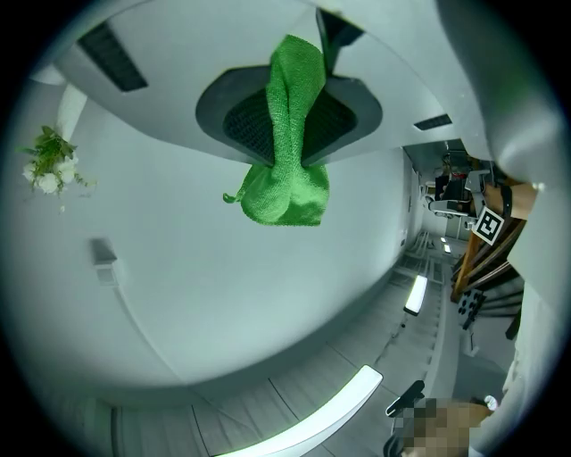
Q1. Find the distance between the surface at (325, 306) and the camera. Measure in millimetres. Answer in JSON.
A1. {"value_mm": 944}

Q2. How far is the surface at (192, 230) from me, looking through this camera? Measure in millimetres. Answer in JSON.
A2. {"value_mm": 415}

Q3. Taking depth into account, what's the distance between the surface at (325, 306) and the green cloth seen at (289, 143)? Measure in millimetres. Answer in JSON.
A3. {"value_mm": 1122}

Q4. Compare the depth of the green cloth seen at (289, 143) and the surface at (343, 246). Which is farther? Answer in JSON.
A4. {"value": "surface at (343, 246)"}

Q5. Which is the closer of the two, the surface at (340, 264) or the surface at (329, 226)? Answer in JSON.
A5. {"value": "surface at (329, 226)"}

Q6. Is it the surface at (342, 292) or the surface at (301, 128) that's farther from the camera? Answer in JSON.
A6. {"value": "surface at (342, 292)"}

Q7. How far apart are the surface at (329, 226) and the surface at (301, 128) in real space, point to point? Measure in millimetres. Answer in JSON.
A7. {"value_mm": 766}

